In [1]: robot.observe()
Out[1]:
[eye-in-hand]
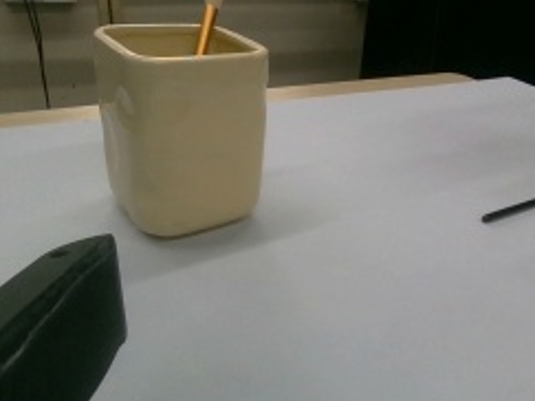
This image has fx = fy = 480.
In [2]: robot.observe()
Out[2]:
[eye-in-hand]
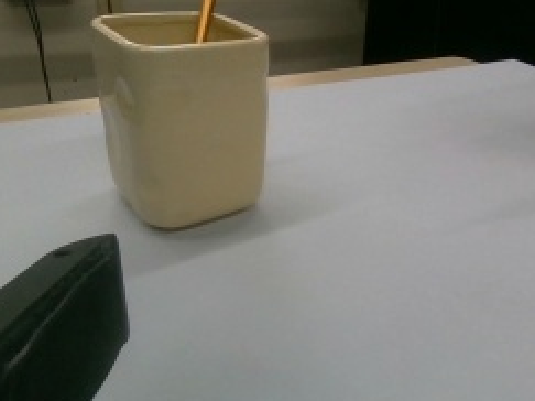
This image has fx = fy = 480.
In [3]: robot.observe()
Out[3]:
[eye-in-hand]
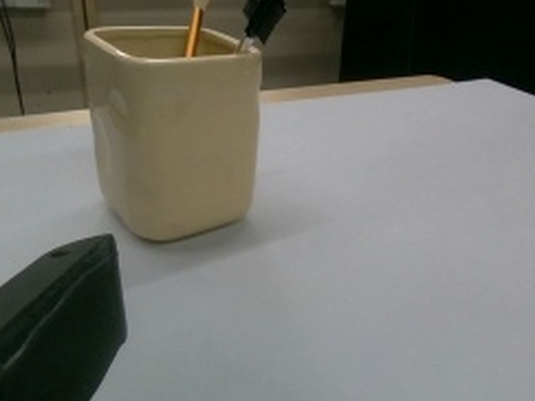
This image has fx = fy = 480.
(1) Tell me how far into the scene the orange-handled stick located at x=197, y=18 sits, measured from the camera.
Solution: Maybe 0.31 metres.
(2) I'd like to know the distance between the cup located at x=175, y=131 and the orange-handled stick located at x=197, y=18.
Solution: Looks like 0.10 metres.
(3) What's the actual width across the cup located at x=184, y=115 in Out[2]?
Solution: 0.09 metres wide.
